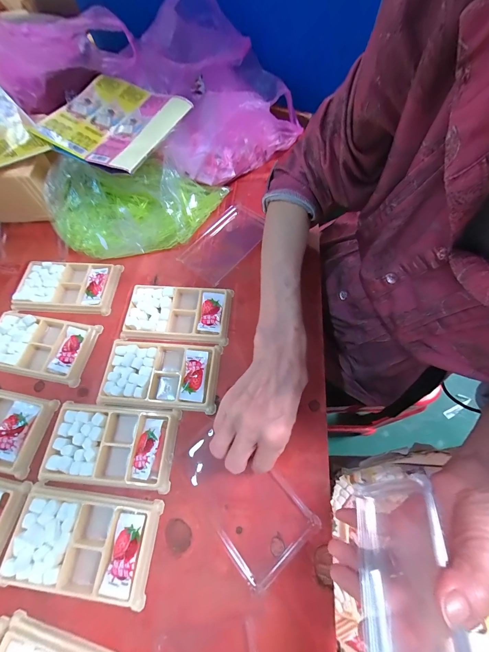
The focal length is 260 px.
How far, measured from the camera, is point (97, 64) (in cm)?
43.0

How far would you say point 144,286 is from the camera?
34.8 cm

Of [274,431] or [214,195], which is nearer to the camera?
[274,431]

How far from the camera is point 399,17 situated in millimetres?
167

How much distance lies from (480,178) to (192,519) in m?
0.36

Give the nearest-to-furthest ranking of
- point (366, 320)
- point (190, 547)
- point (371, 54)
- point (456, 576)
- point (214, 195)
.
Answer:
point (456, 576), point (371, 54), point (190, 547), point (366, 320), point (214, 195)

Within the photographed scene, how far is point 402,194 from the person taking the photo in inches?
9.02

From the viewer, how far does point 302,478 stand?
0.850 feet

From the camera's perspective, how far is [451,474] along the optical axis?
0.21 meters

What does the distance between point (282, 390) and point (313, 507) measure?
12.2 cm

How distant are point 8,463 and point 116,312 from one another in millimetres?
195

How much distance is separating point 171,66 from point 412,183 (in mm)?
446

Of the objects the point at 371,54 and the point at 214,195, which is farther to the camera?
the point at 214,195

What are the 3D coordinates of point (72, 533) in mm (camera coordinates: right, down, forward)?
(-162, 195, 242)

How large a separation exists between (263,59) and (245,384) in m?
0.55

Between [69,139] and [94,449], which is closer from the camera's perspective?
[94,449]

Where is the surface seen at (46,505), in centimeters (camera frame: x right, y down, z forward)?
(-19.3, 17.4, 25.0)

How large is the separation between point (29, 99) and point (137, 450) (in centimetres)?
51.0

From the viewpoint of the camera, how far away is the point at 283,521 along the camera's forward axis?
0.24 meters

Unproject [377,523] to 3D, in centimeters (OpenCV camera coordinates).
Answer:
(11.8, 17.5, 22.8)

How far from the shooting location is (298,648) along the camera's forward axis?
210 millimetres

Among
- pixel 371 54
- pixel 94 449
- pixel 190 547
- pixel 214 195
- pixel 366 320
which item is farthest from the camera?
pixel 214 195

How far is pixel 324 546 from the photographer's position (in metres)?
0.24
